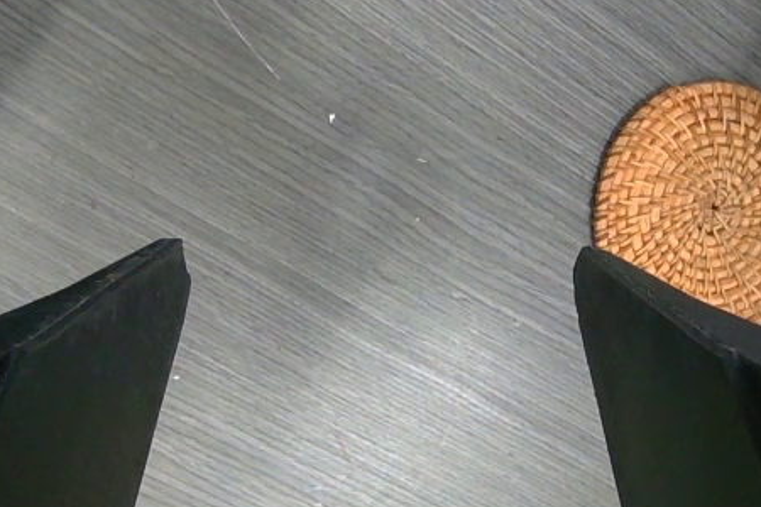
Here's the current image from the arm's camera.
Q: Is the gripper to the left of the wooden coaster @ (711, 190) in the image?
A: Yes.
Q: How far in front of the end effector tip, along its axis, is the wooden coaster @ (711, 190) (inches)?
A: 3.4
